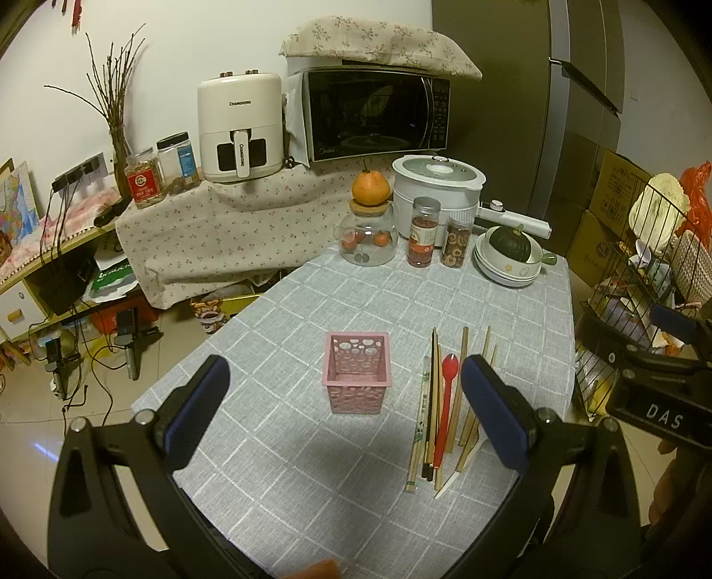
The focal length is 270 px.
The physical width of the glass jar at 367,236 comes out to 14.4 cm.
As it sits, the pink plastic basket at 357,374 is 9.5 cm tall.
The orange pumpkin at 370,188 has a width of 7.6 cm.
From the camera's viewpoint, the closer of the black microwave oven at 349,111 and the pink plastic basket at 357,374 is the pink plastic basket.
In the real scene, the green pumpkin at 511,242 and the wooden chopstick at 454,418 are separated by 37.2 cm, point to point.
